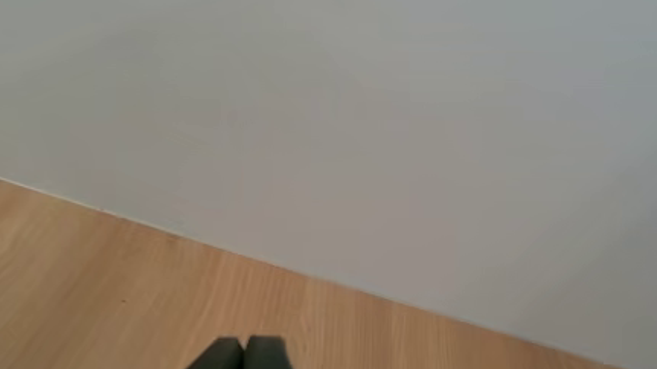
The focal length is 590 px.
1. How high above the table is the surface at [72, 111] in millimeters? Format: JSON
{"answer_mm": 90}
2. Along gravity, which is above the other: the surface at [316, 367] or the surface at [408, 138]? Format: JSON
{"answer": "surface at [408, 138]"}
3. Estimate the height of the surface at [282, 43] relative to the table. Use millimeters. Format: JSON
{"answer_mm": 204}
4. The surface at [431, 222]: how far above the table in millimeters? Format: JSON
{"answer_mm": 92}
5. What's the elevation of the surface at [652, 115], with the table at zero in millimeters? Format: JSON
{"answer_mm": 240}
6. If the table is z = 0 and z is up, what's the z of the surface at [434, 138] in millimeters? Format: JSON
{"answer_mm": 168}
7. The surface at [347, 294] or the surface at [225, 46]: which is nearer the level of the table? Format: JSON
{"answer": "surface at [347, 294]"}
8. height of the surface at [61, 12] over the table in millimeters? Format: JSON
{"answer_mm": 173}
